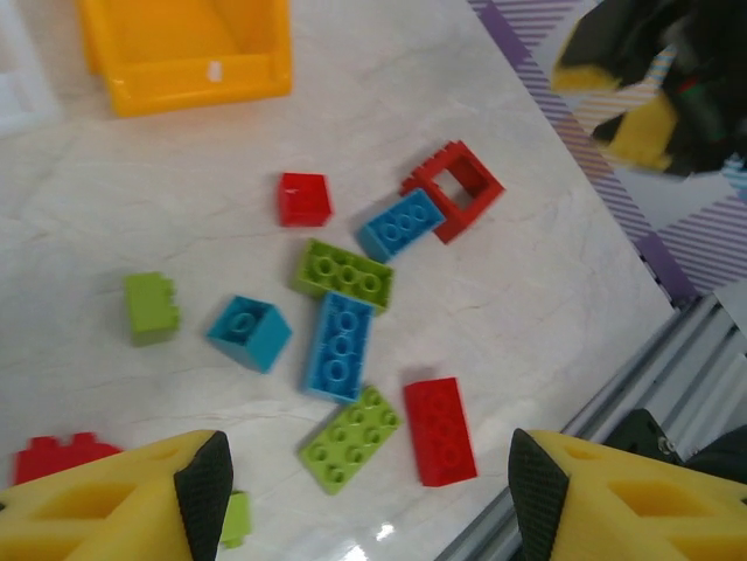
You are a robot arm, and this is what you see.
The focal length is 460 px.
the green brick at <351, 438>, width 31 mm
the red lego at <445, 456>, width 36 mm
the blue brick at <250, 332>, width 40 mm
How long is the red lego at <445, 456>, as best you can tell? 63 mm
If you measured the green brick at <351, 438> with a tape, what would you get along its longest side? 62 mm
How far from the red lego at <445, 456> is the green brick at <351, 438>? 61 mm
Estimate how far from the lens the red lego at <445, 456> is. 288 mm
